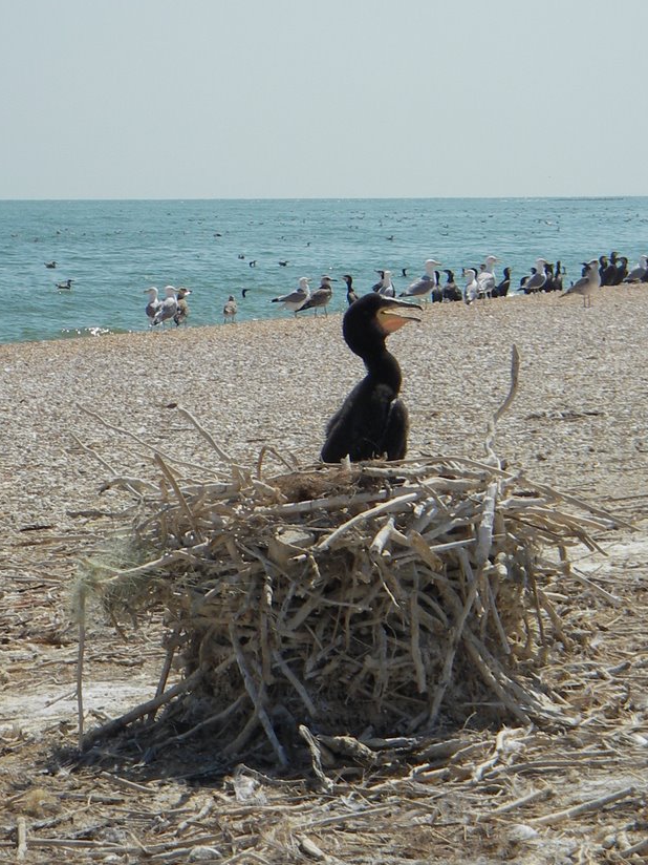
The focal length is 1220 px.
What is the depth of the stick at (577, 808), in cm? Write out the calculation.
Endpoints: (534, 825), (635, 791)
True size ≈ 33.9 cm
Apparent size = √((635 − 534)² + (825 − 791)²) = 107 px
Distance = focal length × true size / apparent size = 1220 × 33.9 / 107 = 386.5 cm
